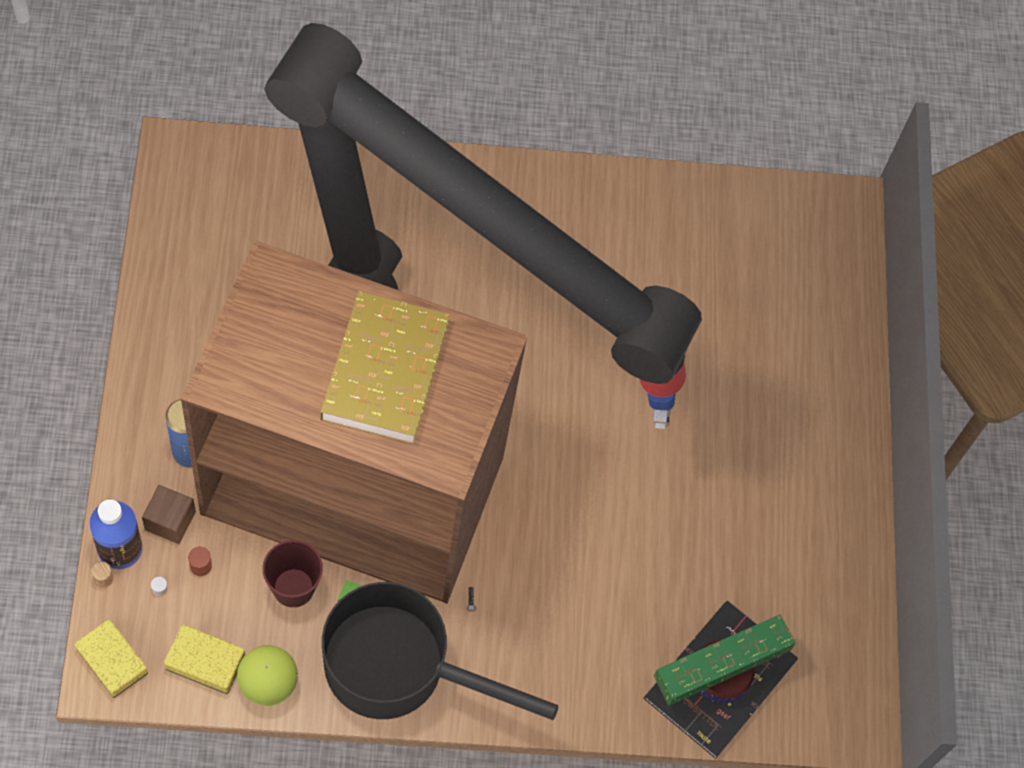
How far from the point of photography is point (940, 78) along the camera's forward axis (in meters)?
4.203

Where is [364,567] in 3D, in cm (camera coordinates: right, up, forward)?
(-20.9, -26.0, 290.2)

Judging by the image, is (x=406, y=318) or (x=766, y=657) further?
(x=766, y=657)

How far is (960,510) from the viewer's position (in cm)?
380.6

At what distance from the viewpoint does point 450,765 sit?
3.531 meters

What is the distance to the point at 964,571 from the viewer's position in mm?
3756

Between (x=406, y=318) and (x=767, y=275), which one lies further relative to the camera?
(x=767, y=275)

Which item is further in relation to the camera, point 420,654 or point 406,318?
point 420,654

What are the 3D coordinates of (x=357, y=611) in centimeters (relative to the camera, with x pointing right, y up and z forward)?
(-21.7, -31.9, 287.4)

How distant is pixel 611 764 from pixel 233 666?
974 mm

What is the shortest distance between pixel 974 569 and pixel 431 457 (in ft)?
5.109

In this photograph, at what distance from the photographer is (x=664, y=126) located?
161.50 inches

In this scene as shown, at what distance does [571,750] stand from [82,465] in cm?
128.2

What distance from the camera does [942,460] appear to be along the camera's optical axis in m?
2.826

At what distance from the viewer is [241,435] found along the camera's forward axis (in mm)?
2756

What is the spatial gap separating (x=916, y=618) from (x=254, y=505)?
94.5cm

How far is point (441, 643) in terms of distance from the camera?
2.823 meters
